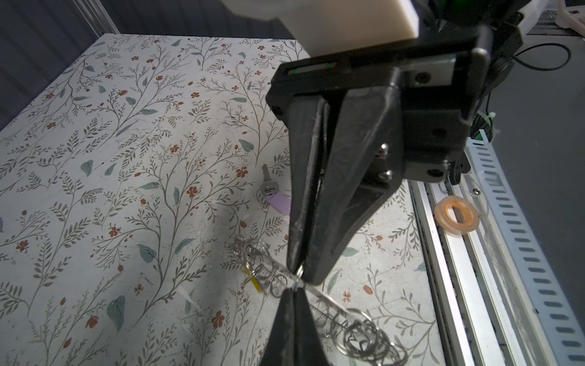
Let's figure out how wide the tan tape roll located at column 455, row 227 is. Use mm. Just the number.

51

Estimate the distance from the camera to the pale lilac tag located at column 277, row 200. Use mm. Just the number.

288

